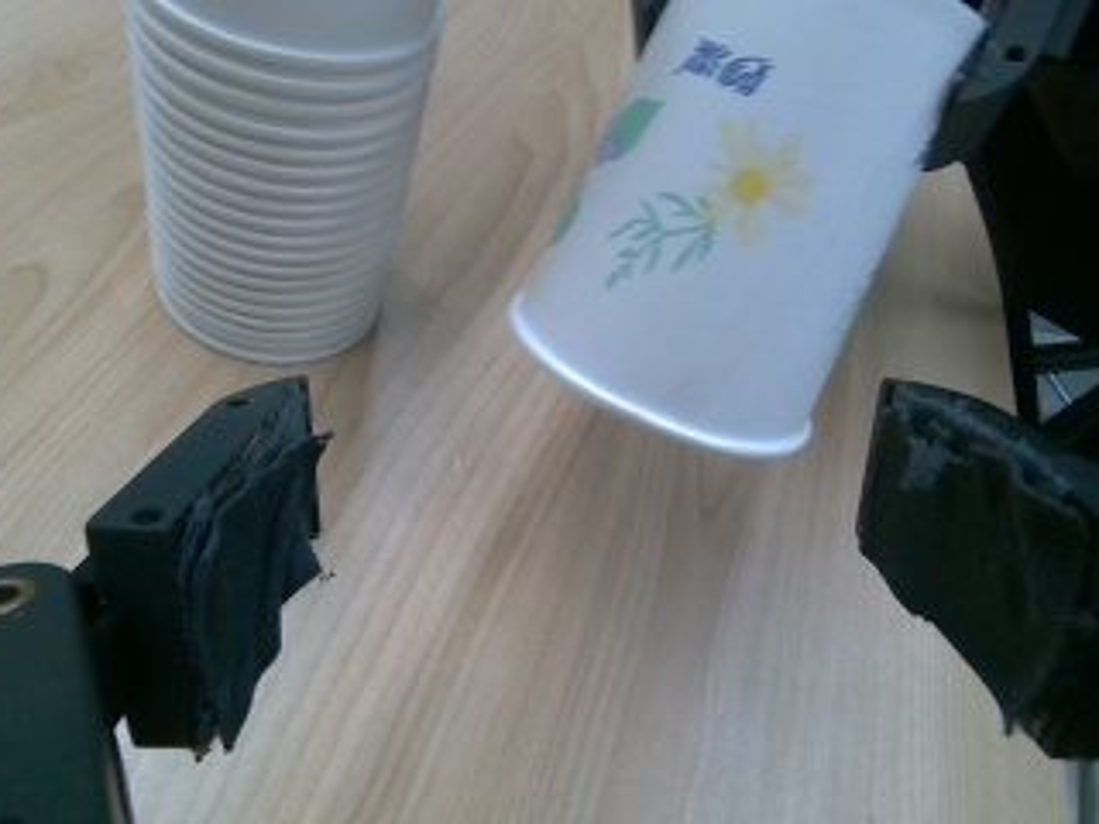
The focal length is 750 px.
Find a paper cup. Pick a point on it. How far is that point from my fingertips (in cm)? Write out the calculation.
Where the fingertips would meet: at (582, 454), depth ≈ 11.2 cm
Paper cup: at (685, 310), depth ≈ 13.4 cm
Ahead = object depth − fingertip depth = 13.4 − 11.2 = 2.2 cm
Right of the fingertips ≈ 2.1 cm
Down from the fingertips ≈ -2.5 cm
Straight-line distance = √(ahead² + right² + down²) = √(2.2² + 2.1² + (-2.5)²) = 3.9 cm
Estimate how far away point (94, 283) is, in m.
0.228
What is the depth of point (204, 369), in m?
0.222
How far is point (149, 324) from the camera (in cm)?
22.5
